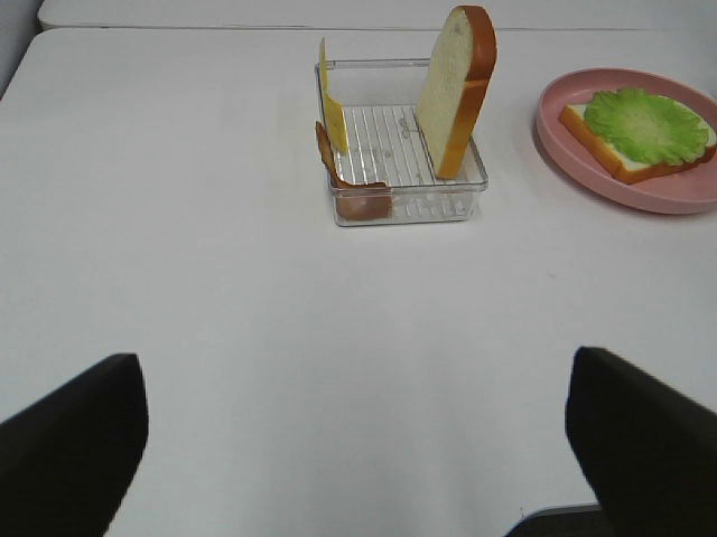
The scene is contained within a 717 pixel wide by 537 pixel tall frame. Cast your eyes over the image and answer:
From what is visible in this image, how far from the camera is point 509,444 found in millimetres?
365

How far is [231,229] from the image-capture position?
0.472m

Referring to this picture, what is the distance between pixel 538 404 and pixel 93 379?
1.124 feet

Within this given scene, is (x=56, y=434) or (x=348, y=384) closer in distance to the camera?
(x=56, y=434)

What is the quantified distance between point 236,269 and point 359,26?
0.408m

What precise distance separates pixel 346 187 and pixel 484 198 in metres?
0.143

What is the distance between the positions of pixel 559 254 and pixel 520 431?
16.9 centimetres

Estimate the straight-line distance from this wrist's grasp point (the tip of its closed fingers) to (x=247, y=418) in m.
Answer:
0.268

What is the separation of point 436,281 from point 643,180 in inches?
9.53

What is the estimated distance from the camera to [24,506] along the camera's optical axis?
0.256 ft

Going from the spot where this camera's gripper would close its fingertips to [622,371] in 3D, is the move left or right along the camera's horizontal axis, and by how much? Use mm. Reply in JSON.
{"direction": "right", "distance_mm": 50}

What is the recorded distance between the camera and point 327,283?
1.447 ft

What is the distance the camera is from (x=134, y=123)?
555mm

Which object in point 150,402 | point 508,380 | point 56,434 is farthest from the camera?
point 508,380

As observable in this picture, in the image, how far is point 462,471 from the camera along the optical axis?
1.153 feet

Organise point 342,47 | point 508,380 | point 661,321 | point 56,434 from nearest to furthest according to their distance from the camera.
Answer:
point 56,434 < point 508,380 < point 661,321 < point 342,47

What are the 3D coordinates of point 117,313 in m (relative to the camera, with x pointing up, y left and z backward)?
(-0.052, 0.177, -0.411)

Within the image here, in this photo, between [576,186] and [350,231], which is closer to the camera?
[350,231]

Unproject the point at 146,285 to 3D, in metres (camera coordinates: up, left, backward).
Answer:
(-0.032, 0.162, -0.429)

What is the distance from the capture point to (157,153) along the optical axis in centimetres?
52.7

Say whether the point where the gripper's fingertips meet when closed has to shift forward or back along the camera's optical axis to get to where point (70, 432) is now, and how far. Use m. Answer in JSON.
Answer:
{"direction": "back", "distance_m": 0.030}

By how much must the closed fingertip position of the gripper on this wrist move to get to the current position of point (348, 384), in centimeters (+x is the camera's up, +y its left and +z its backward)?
(-6.6, 0.5, -26.4)

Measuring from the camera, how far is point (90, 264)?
440 millimetres

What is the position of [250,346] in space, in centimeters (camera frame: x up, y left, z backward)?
(-7.4, 7.7, -40.0)

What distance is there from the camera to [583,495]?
347 millimetres

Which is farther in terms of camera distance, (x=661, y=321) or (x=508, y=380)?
(x=661, y=321)

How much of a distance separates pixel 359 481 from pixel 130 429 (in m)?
0.261
